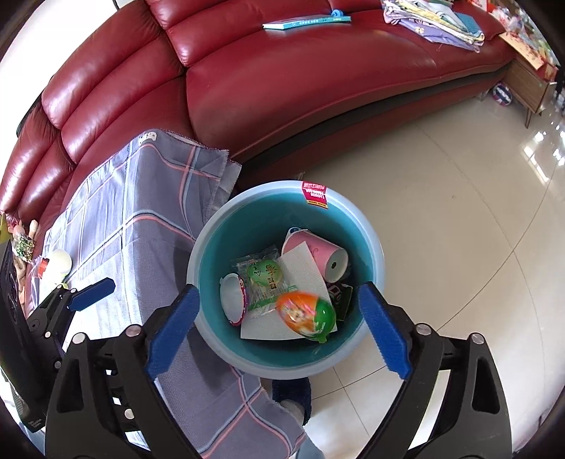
Depth check: which is nearer the camera, the green wrapper at 265,273 or the plaid cloth at 141,219? Use a full sentence. -> Between the green wrapper at 265,273 and the plaid cloth at 141,219, the one that comes first in depth is the plaid cloth.
Is the teal bin at 371,247 or is the pink paper cup at 317,254 the farther one from the camera? Use a full sentence. -> Of the two, the teal bin at 371,247 and the pink paper cup at 317,254, the farther is the pink paper cup.
How far into the scene is the white napkin at 300,272, counting from the camera? Roughly is fine. Use a full sentence. -> From the viewpoint of this photo, the white napkin at 300,272 is 12 inches away.
Distance of the red leather sofa at 300,77 from the lens? Roughly is fine. Use a full sentence. -> The range from the camera to the red leather sofa at 300,77 is 16 inches.
Give the depth of the spot at pixel 386,95 relative to the camera. Roughly is fine. Use a full sentence. -> The spot at pixel 386,95 lies at roughly 18 inches from the camera.
In this picture, how far from the camera is the white lid at 231,293? Roughly is fine. Use a full sentence. -> The camera's distance to the white lid at 231,293 comes out to 11 inches.
